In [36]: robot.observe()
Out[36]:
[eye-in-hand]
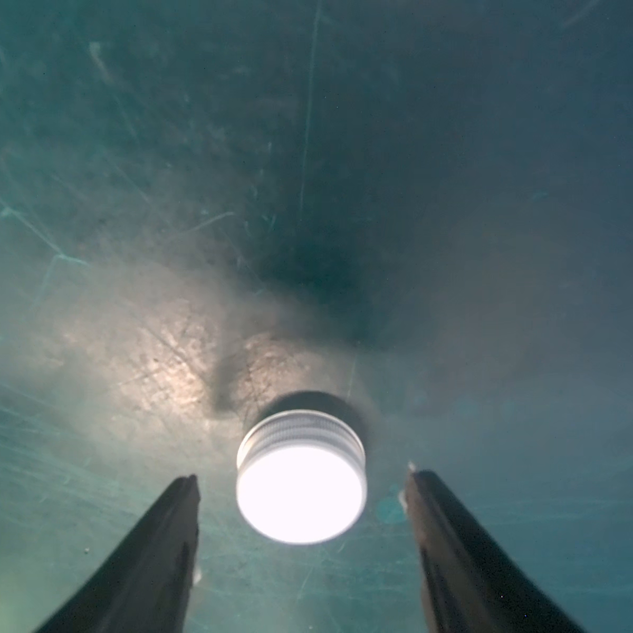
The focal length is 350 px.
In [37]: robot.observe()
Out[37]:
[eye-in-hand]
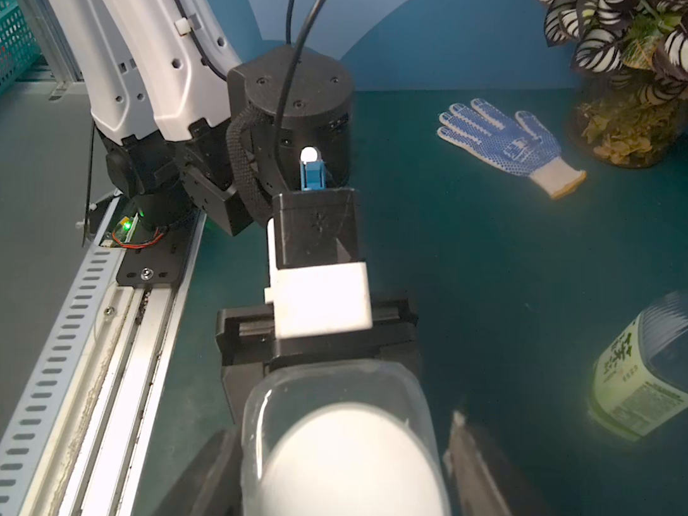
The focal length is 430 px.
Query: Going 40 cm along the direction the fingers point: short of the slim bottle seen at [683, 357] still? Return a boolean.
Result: false
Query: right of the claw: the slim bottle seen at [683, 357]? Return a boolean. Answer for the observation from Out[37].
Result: true
